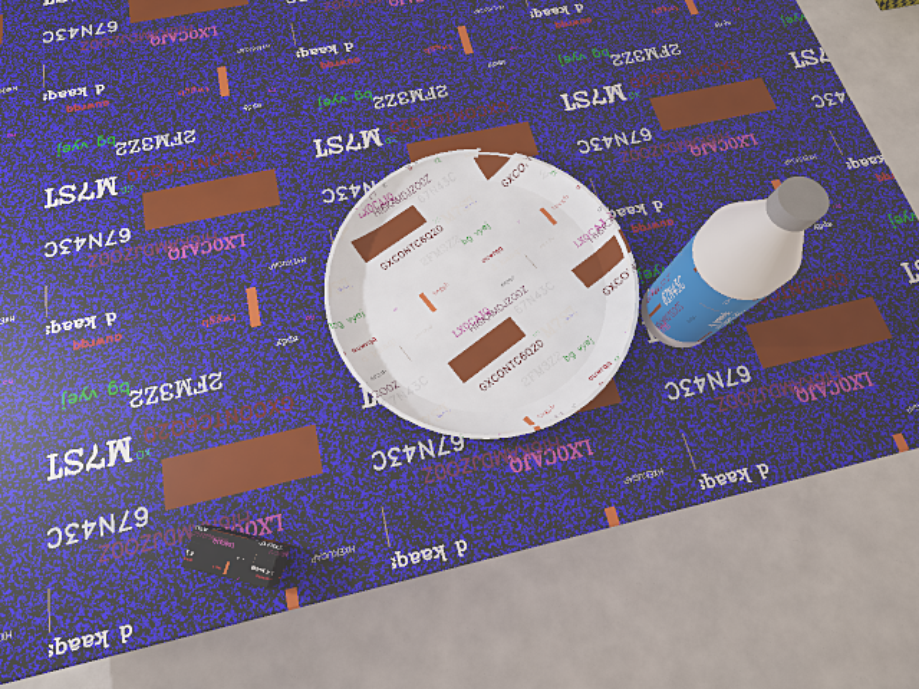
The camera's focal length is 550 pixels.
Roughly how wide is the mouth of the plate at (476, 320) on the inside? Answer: approx. 11 inches
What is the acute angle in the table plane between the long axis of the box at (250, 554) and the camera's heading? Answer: approx. 81°
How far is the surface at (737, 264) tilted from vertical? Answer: approx. 29°
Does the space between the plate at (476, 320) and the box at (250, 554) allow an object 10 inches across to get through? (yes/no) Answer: no
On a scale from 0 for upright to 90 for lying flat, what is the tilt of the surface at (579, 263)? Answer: approx. 90°
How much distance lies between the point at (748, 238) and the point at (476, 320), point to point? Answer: approx. 9 inches
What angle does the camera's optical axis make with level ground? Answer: approx. 72°
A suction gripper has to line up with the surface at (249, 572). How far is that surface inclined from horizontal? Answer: approx. 0°
